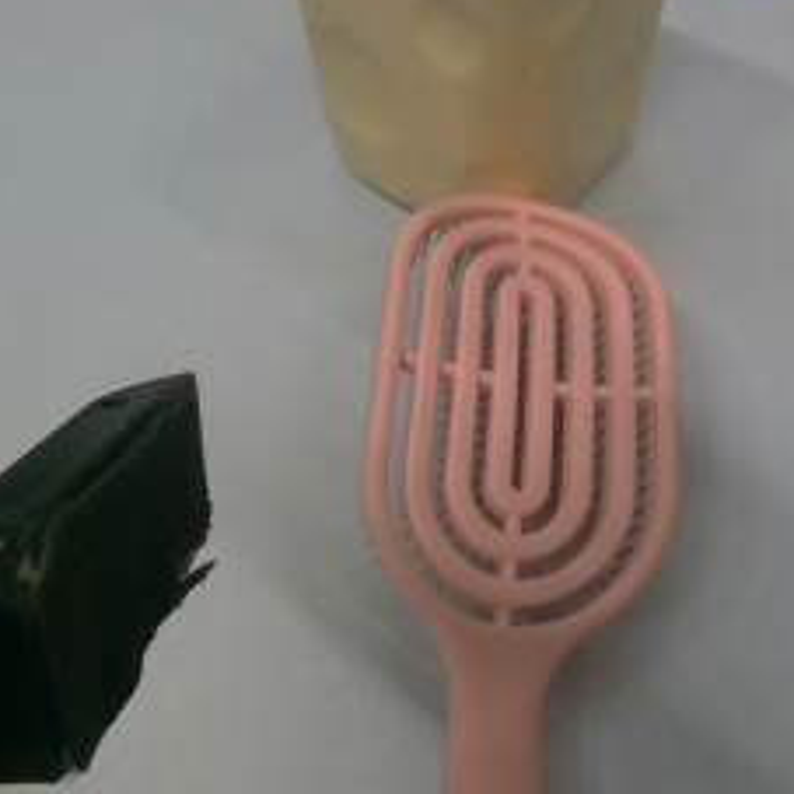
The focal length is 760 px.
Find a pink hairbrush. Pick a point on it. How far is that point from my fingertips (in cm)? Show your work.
Where the fingertips would meet: at (510, 417), depth ≈ 11.2 cm
Pink hairbrush: at (519, 452), depth ≈ 18.0 cm
Forward = object depth - fingertip depth = 18.0 - 11.2 = 6.8 cm
Right of the fingertips ≈ 0.8 cm
Down from the fingertips ≈ 1.2 cm
Straight-line distance = √(forward² + right² + down²) = √(6.8² + 0.8² + 1.2²) = 7.0 cm
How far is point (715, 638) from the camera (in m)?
0.184
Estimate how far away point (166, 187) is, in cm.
26.5
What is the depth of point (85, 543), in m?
0.068
